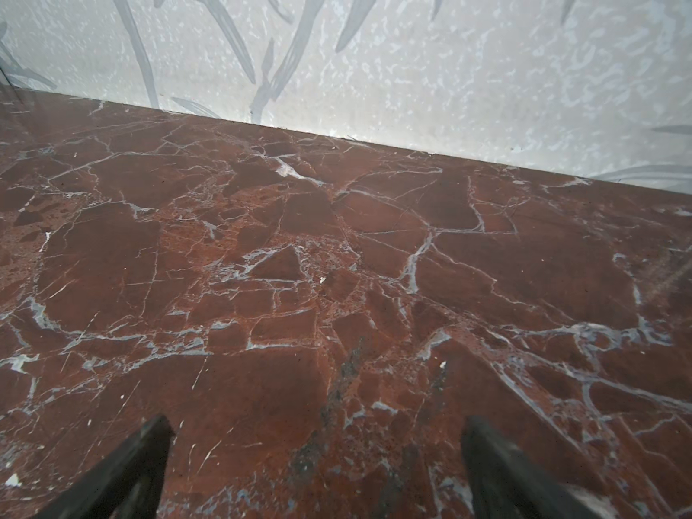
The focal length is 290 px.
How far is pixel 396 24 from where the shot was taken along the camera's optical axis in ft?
1.161

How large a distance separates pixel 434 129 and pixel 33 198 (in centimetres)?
48.6

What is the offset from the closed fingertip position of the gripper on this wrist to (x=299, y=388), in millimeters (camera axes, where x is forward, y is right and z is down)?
(84, -17, 23)

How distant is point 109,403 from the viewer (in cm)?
15.8

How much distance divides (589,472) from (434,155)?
319mm

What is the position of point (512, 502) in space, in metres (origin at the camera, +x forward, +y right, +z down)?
(0.075, 0.040, 0.055)

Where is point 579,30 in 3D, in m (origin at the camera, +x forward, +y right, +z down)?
(0.327, 0.232, -0.217)

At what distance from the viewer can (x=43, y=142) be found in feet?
1.176

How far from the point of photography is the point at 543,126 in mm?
383

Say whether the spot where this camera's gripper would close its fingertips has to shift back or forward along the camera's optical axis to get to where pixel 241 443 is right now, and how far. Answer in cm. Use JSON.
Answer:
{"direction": "forward", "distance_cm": 6.0}

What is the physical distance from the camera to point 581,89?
1.165 feet

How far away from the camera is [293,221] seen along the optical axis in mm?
283

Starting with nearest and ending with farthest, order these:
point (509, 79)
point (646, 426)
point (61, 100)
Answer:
point (646, 426)
point (509, 79)
point (61, 100)

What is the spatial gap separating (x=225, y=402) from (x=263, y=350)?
1.45 inches

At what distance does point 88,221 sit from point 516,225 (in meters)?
0.419

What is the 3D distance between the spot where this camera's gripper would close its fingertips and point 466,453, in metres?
0.049

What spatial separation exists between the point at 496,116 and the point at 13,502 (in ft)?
1.695

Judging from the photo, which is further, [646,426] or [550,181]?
[550,181]

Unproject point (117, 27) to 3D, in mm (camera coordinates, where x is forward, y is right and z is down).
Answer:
(424, -363, -345)

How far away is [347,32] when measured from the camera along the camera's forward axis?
36.8 cm

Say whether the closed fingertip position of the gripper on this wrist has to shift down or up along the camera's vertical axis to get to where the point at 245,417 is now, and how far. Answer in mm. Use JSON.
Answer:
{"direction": "down", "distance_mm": 34}

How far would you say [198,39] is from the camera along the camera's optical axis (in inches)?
16.14

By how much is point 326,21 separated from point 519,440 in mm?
437

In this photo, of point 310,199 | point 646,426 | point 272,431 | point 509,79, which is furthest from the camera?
point 509,79

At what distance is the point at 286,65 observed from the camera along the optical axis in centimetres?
40.6

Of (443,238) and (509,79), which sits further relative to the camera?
(509,79)

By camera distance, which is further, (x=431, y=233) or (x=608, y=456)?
(x=431, y=233)
